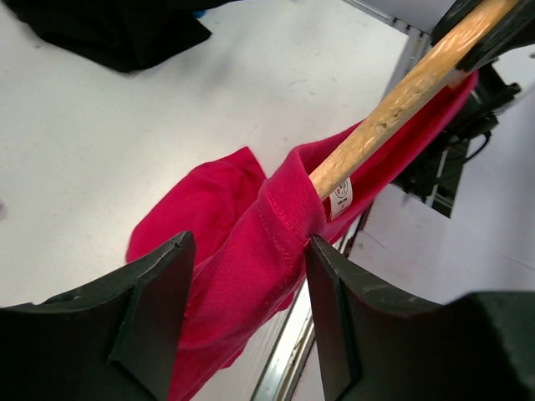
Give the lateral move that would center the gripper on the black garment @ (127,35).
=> left by 17.8 cm
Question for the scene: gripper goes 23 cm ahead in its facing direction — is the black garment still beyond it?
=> yes
